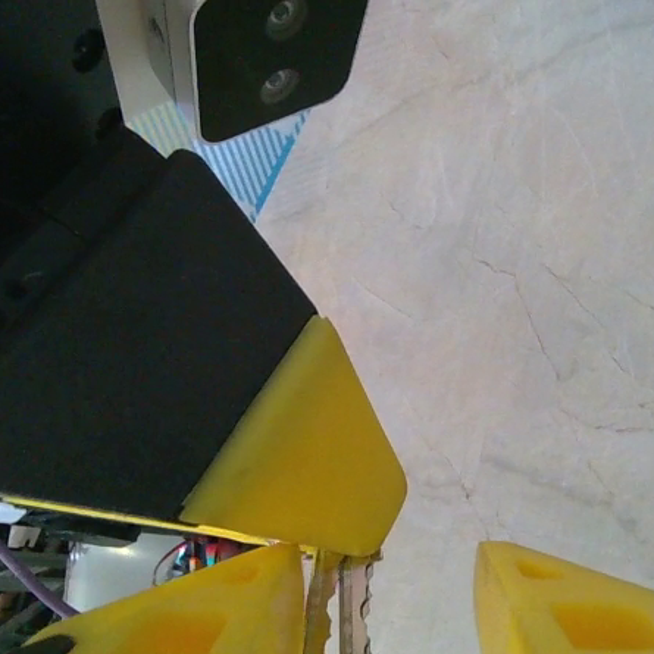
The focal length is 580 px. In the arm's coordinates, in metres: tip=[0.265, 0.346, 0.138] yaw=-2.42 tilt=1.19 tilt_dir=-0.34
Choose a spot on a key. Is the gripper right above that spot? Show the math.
Key: pixel (351, 623)
Going straight down, the gripper lands at: (387, 572)
Error right in the image ≈ -0.009 m
Error up in the image ≈ -0.007 m
Image right, in the arm's axes = (cos(yaw), sin(yaw)) = (cos(-2.42), sin(-2.42)) = (-0.751, -0.661)
Image up, in the arm's axes = (-sin(yaw), cos(yaw)) = (0.661, -0.751)
Move = error right × image right + error up × image up = -0.009 × (-0.751, -0.661) + (-0.007) × (0.661, -0.751) = (0.002, 0.011) m
Target = tip + move = (0.265, 0.346) + (0.002, 0.011) = (0.267, 0.357) m
Length of the move = √(0.002² + 0.011²) = 0.011 m
Lined up (within 0.02 m)? 0.011 < 0.02, so yes
